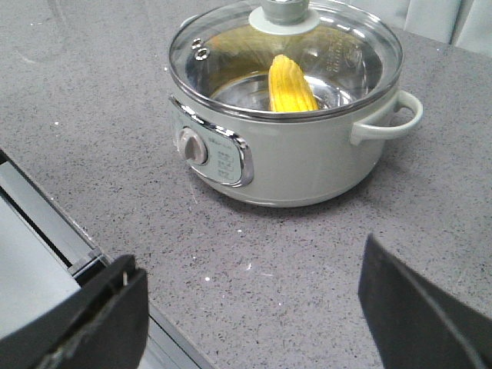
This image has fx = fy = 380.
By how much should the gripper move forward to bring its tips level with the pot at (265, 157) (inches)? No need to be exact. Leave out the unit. 9
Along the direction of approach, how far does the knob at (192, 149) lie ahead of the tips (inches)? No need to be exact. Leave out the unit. 10
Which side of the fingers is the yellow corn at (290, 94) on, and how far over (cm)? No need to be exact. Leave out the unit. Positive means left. -5
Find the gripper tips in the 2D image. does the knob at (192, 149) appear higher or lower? Higher.
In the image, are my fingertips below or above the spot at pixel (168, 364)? Above.
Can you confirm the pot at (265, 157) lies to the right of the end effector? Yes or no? Yes.
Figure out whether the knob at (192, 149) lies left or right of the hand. left
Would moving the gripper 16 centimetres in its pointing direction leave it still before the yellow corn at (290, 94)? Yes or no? Yes.
